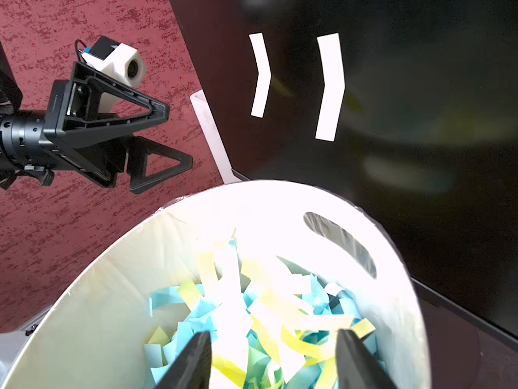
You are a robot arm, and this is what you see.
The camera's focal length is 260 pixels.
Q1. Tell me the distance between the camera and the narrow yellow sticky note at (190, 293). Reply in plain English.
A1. Roughly 308 mm from the viewpoint.

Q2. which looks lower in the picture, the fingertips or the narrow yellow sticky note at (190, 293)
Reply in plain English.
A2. The fingertips are lower in the picture.

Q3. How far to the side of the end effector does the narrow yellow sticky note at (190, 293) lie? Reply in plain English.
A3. Maybe 96 mm to the left.

